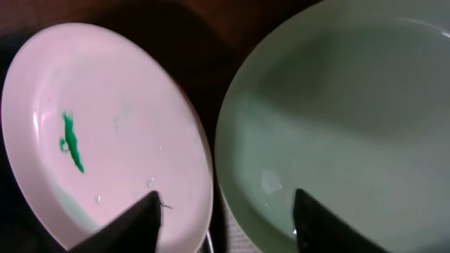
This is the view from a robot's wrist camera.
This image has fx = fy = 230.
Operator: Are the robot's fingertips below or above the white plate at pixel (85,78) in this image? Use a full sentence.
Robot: In the image, the robot's fingertips are below the white plate at pixel (85,78).
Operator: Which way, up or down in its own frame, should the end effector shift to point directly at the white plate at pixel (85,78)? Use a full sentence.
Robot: For pointing at the white plate at pixel (85,78), the required vertical shift in the tool frame is up.
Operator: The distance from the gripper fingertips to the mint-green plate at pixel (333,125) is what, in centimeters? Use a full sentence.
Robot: The separation between the fingertips and the mint-green plate at pixel (333,125) measures 9.7 centimeters.
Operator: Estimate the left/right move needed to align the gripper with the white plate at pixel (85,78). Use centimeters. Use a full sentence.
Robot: The lateral shift required before the jaws line up with the white plate at pixel (85,78) is 10.5 centimeters to the left.
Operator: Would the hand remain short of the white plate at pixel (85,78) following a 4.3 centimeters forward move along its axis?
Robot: Yes.
